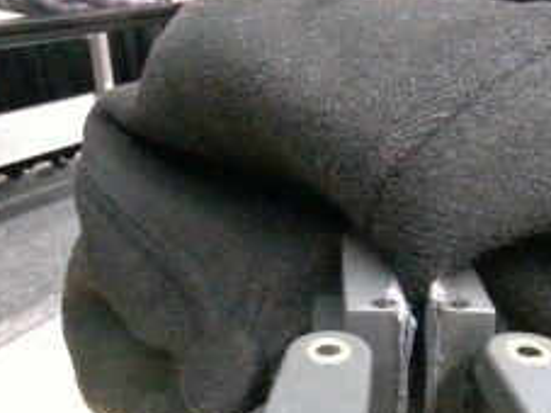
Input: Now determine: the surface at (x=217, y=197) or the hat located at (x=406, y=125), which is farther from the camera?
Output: The farther one is the surface at (x=217, y=197).
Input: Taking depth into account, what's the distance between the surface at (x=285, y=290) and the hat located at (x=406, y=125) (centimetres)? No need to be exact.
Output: Roughly 5 centimetres.
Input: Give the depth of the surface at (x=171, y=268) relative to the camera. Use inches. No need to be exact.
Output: 5 inches, roughly.
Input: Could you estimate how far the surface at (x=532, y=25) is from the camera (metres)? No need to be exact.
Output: 0.09 metres or so.
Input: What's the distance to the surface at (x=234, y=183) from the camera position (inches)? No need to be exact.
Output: Maybe 5 inches.
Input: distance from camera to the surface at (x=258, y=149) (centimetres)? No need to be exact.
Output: 11 centimetres or so.
